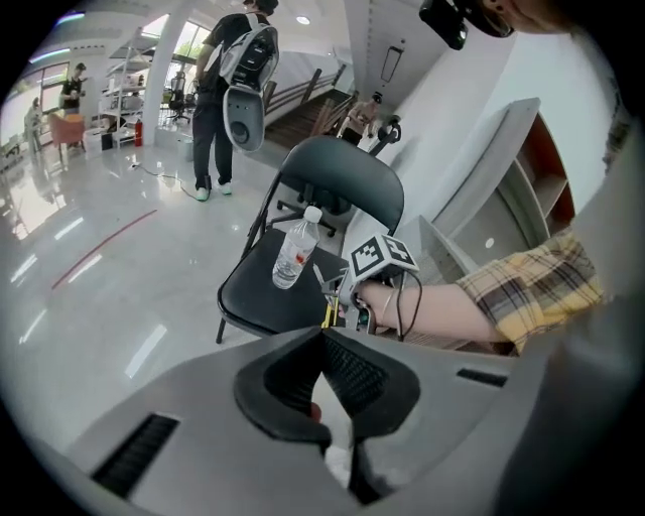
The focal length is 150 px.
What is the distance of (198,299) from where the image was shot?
0.697 m

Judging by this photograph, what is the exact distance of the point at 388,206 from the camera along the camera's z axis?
48.6cm

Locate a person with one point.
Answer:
(217, 112)

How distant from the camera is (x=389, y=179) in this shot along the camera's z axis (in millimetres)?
465

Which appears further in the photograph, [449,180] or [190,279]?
[190,279]

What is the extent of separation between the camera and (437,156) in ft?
1.548

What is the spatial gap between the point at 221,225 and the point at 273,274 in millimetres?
976

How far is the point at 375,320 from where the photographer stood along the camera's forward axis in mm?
226

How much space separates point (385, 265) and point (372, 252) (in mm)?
33

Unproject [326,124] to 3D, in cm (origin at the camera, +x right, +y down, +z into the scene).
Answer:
(5.6, -299.4, 279.6)

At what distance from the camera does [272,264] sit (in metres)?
0.451

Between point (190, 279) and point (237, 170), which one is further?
point (237, 170)

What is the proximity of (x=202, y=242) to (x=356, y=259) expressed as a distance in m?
1.122

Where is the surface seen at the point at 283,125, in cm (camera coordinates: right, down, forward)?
(-101.4, -334.2, 308.9)

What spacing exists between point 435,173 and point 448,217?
184 millimetres

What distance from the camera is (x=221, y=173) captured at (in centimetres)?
113.6

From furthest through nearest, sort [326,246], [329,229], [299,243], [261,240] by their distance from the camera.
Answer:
[329,229]
[326,246]
[261,240]
[299,243]

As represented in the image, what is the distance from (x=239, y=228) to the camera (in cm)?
109.9
